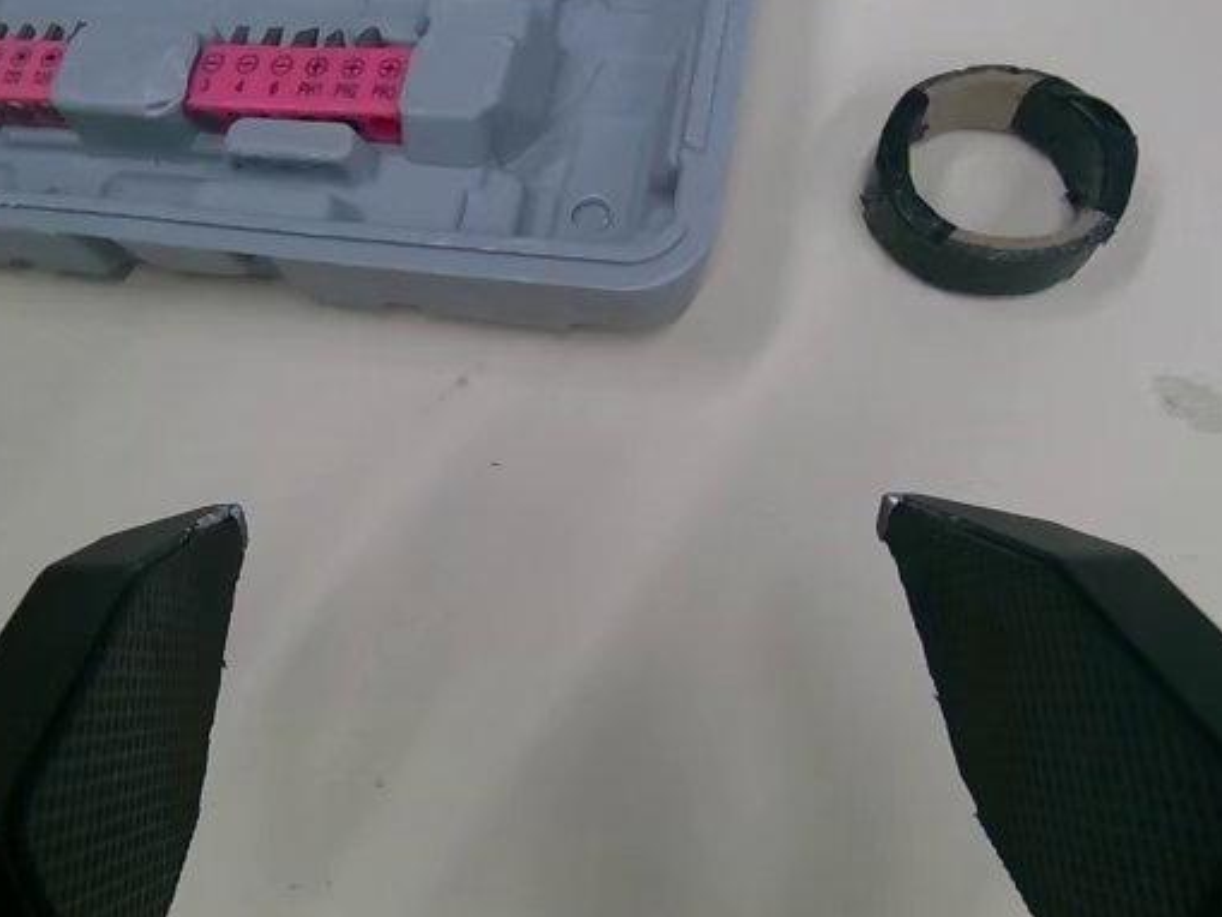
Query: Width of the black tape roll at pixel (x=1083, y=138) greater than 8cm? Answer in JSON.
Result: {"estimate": false}
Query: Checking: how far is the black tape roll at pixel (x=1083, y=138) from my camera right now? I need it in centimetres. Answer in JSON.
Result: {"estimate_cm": 17.4}
